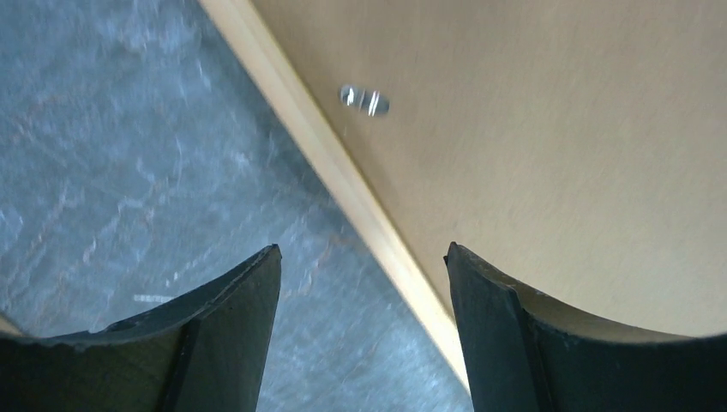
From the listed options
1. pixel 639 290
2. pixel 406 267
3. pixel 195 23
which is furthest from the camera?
pixel 639 290

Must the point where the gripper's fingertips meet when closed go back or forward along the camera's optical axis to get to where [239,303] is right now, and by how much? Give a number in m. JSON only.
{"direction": "back", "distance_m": 0.049}

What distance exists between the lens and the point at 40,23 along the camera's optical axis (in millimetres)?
149

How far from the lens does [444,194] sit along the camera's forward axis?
199 mm

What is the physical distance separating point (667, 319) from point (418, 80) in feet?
0.77

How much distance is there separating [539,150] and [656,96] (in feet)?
0.20

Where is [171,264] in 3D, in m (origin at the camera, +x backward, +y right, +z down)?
(-0.199, -0.107, 0.031)

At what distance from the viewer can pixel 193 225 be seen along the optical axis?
7.53 inches

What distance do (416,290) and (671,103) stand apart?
0.16 metres

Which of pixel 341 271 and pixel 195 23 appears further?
pixel 341 271

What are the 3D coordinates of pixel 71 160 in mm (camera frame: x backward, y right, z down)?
(-171, -139, -22)

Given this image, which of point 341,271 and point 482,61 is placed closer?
point 482,61

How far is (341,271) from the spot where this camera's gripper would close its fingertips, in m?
0.07

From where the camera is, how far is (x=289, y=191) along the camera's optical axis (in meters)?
0.19

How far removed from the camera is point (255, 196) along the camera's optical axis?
0.19 meters

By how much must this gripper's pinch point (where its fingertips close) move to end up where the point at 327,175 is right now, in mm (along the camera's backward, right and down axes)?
(-25, -18, -33)

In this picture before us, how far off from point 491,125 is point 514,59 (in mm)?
32

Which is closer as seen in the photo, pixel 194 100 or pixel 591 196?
pixel 194 100

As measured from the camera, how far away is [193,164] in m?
0.18

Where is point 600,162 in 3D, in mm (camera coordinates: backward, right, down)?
(-194, 121, -24)

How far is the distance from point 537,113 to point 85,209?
0.747 ft

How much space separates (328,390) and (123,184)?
17.7 centimetres

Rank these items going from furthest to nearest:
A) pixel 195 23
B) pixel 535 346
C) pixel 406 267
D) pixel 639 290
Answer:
pixel 639 290, pixel 406 267, pixel 195 23, pixel 535 346

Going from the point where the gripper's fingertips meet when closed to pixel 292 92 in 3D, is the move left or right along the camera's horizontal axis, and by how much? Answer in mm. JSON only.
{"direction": "left", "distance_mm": 30}

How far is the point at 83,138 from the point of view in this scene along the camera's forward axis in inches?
6.62

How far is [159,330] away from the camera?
68mm

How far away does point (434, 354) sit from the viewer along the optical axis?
247mm
